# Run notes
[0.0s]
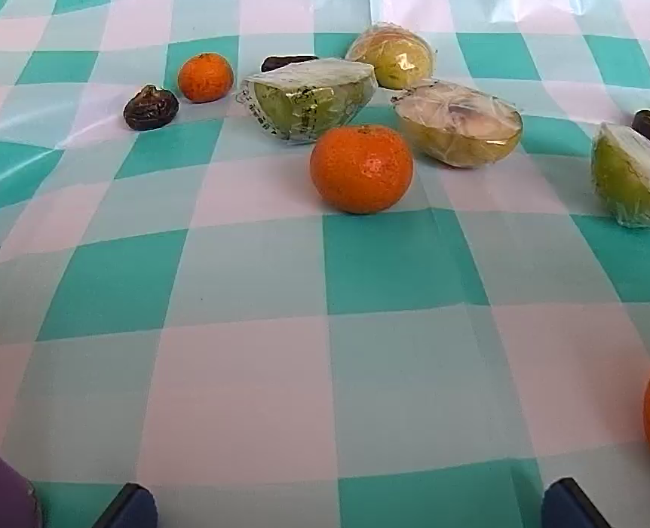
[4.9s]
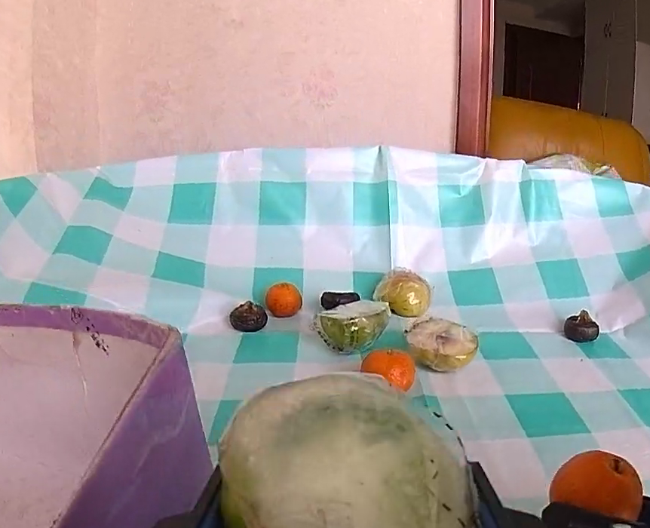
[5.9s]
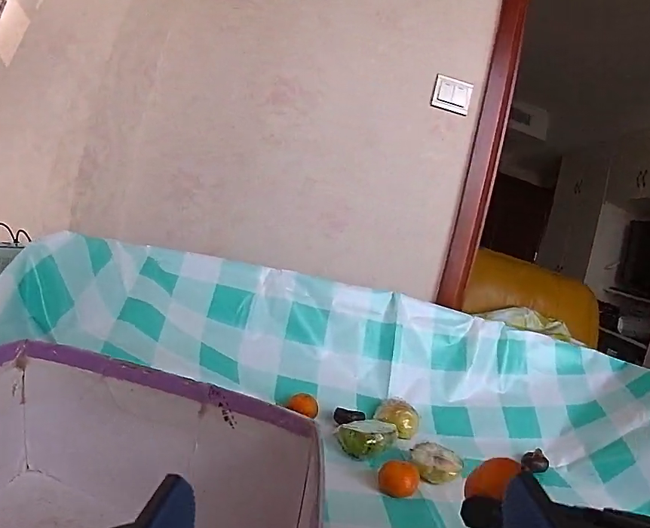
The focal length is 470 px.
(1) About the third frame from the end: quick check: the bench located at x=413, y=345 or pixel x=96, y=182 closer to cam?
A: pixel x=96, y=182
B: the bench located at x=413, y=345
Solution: B
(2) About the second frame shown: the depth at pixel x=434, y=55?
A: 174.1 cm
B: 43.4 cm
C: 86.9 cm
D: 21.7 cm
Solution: C
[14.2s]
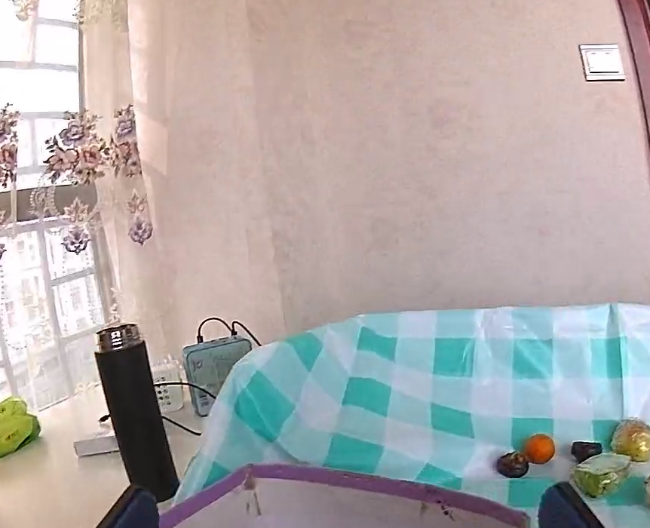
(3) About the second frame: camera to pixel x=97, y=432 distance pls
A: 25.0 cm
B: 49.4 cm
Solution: A
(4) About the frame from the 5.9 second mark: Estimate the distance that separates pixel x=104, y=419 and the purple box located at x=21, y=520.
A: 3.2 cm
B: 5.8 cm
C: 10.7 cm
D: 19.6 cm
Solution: C
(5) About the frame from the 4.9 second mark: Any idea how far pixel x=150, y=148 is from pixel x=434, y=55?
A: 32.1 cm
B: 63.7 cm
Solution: B
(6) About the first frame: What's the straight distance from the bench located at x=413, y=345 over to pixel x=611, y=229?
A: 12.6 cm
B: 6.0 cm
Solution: A
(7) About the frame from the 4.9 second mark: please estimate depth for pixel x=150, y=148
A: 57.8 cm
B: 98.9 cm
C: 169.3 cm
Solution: B
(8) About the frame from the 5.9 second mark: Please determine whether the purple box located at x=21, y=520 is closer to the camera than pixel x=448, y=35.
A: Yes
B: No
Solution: A
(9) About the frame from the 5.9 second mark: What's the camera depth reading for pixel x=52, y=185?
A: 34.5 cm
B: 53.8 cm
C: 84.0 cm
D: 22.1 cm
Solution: C
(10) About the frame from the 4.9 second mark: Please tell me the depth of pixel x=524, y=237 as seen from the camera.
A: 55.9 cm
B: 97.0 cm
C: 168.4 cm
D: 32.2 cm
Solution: A
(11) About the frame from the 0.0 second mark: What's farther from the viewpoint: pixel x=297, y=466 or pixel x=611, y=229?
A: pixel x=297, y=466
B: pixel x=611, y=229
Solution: B
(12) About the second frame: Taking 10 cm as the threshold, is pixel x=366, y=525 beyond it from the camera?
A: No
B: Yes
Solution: A
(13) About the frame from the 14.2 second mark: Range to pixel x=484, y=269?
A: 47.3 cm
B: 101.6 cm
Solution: B
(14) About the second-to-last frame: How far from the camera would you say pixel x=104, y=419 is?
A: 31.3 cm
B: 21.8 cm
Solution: A
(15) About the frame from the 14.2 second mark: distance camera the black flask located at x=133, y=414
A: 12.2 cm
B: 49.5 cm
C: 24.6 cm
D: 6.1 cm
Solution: B
